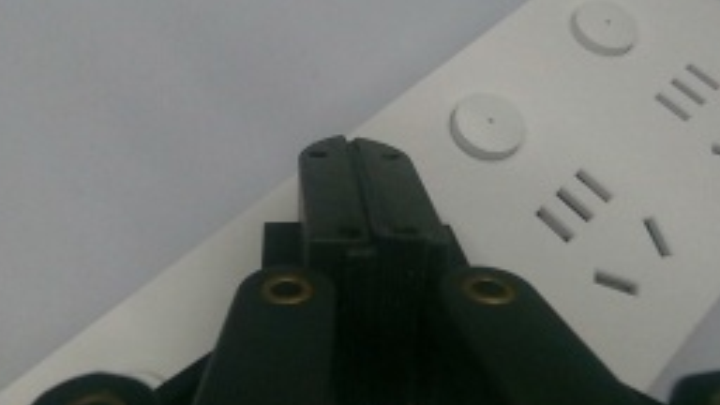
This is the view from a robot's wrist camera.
Q1. To correct an aim that landed on the round button at [485, 119] when the white power strip was the target, which way in the image should it move, left or right?
A) right B) left
A1. A)

Q2. With the gripper at the image centre, which of its sides is less likely to bump the white power strip, right or left?
A) right B) left
A2. B)

